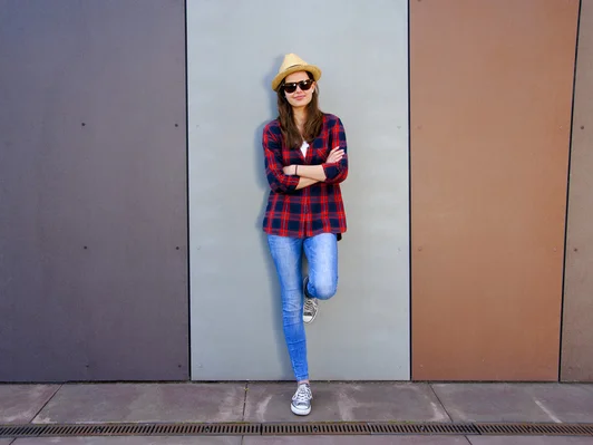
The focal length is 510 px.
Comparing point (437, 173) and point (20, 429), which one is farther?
point (437, 173)

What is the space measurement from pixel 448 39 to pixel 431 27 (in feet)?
0.47

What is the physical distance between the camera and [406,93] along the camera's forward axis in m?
3.57

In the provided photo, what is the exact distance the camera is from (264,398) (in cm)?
342

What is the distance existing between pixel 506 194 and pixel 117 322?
293 centimetres

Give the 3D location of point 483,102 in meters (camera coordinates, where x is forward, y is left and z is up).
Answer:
(3.60, -1.32, 0.85)

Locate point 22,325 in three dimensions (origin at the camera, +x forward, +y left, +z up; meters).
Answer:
(3.58, 1.96, -0.74)

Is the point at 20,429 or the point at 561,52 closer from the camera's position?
the point at 20,429

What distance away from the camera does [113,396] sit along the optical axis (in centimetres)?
343

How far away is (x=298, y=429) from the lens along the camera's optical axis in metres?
3.05

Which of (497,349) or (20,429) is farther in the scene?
(497,349)

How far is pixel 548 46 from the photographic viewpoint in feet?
11.7

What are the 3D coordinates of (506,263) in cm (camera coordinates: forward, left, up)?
(366, -151, -30)

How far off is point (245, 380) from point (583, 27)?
345 centimetres

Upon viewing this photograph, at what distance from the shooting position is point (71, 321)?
360 cm

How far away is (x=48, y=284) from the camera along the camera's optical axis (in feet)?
11.8

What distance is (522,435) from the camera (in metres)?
3.02

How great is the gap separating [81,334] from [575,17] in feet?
13.5

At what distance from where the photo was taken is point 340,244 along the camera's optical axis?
143 inches

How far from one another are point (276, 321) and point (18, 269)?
1.89 meters

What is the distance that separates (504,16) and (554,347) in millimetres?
2373
